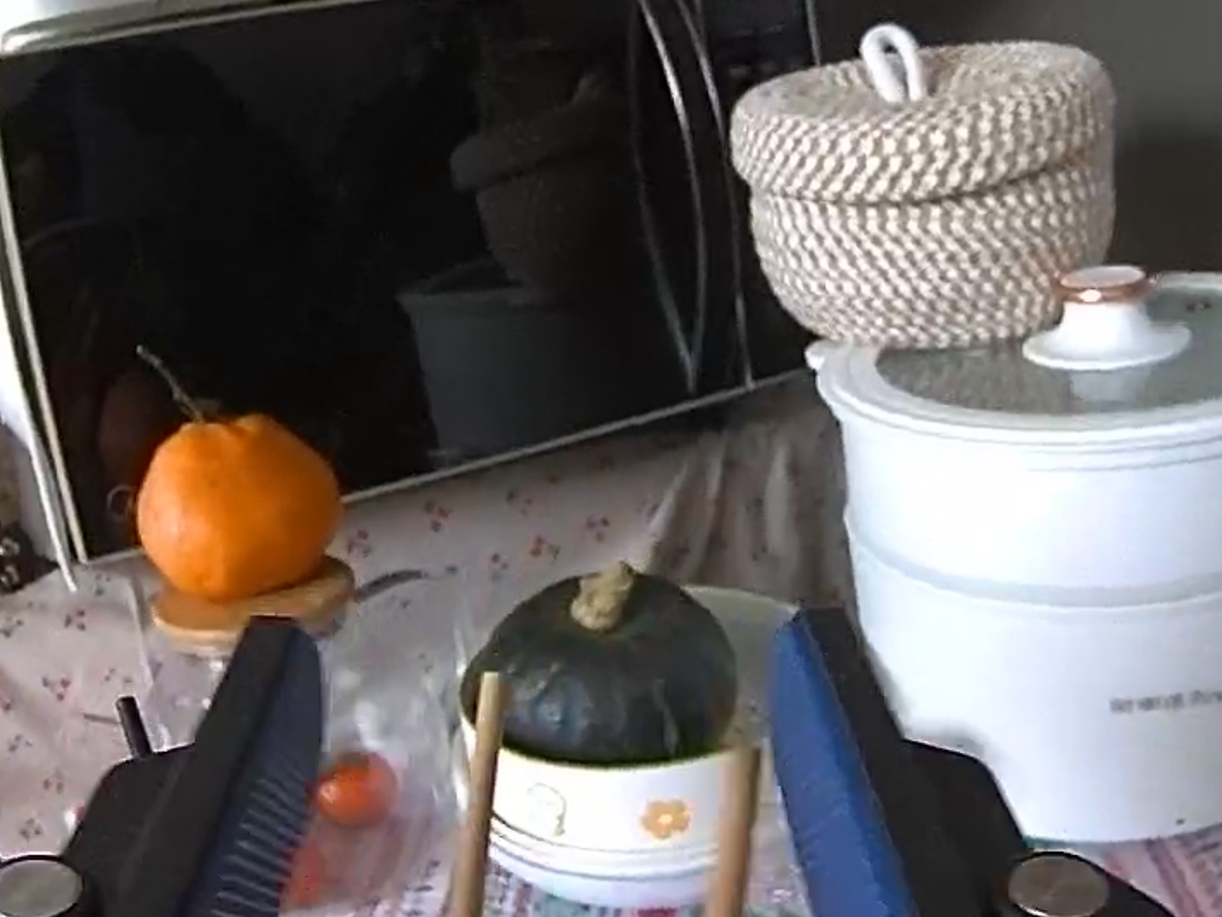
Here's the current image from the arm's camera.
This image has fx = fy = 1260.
Between the squash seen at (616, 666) and the basket seen at (931, 192), which one is actually bigger? -> the basket
Look at the squash: is the basket seen at (931, 192) to its left or its right in the photo? -> right
Judging by the image, which way, down or up, should the squash go to reach the basket seen at (931, 192)? -> up
